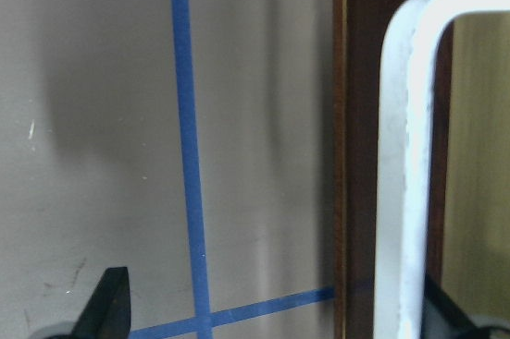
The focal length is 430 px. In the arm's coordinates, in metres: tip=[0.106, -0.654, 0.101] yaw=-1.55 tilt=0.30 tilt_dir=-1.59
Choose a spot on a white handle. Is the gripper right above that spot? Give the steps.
White handle: pixel (406, 157)
Spot straight below the gripper: (193, 196)
Offset right in the image ~ 0.041 m
Offset up in the image ~ 0.047 m
Image right, in the arm's axes = (cos(yaw), sin(yaw)) = (cos(-1.55), sin(-1.55)) = (0.021, -1.000)
Image up, in the arm's axes = (-sin(yaw), cos(yaw)) = (1.000, 0.021)
Move = offset right * image right + offset up * image up = 0.041 * (0.021, -1.000) + 0.047 * (1.000, 0.021) = (0.048, -0.040) m
Goal = tip + move = (0.106, -0.654) + (0.048, -0.040) = (0.154, -0.694) m
Distance to move = sqrt(0.048**2 + (-0.040)**2) = 0.062 m
Lined up (within 0.02 m)? 0.062 >= 0.02, so no
